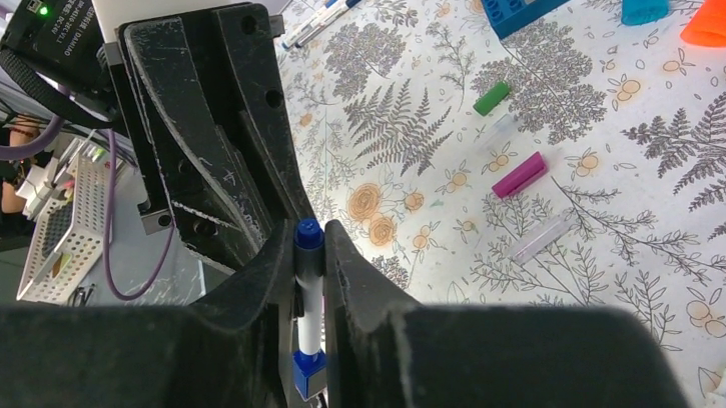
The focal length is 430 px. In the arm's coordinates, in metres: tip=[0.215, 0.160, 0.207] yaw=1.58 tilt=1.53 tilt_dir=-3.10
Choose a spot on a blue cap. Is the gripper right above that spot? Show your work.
Blue cap: pixel (309, 232)
Where the gripper would land: (530, 345)
Error right in the picture ≈ 0.014 m, after correcting for the viewing angle (in raw pixels, the point is left of the landing spot)
Error up in the picture ≈ -0.014 m, after correcting for the viewing angle (in raw pixels, the point is above the landing spot)
Picture right, in the arm's axes = (cos(yaw), sin(yaw)) = (cos(1.58), sin(1.58)) = (-0.009, 1.000)
Picture up, in the arm's axes = (-sin(yaw), cos(yaw)) = (-1.000, -0.009)
Move = error right × picture right + error up × picture up = 0.014 × (-0.009, 1.000) + (-0.014) × (-1.000, -0.009) = (0.014, 0.014) m
New position = tip + move = (0.215, 0.160) + (0.014, 0.014) = (0.229, 0.174) m
Length of the move = √(0.014² + 0.014²) = 0.01980 m
Lined up (within 0.02 m)? 0.01980 < 0.02, so yes
